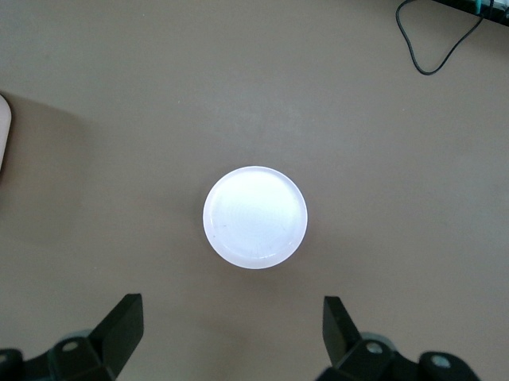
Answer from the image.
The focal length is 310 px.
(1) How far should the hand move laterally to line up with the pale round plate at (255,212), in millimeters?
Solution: right: 13mm
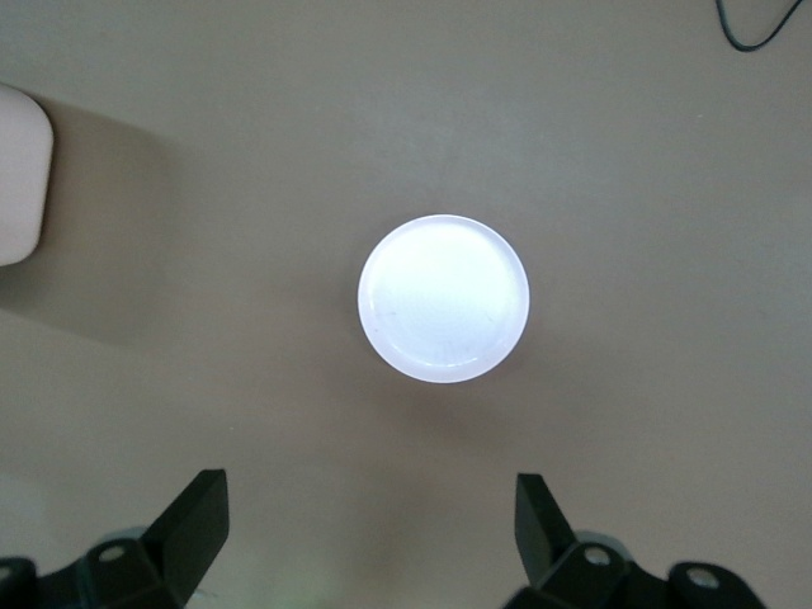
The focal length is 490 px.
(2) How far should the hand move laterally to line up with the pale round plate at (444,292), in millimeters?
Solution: right: 54mm
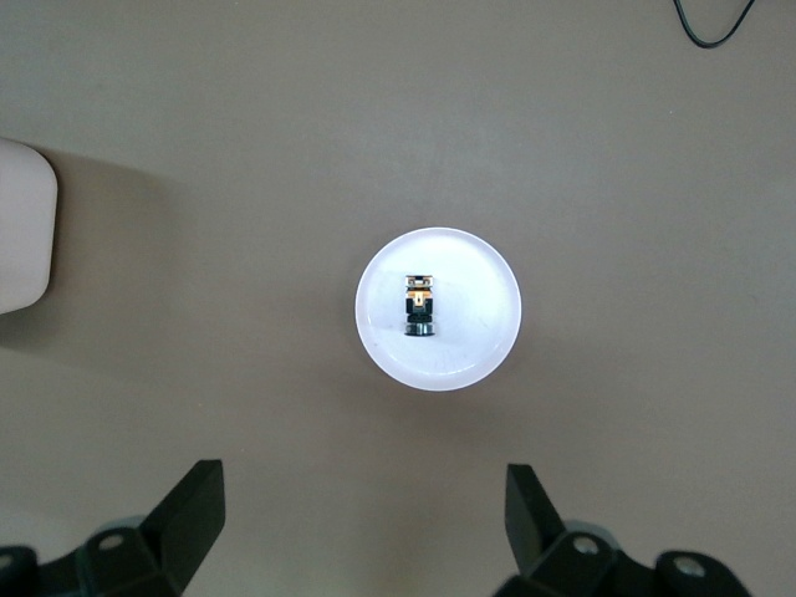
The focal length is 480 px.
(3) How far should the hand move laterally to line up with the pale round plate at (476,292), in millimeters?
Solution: right: 101mm
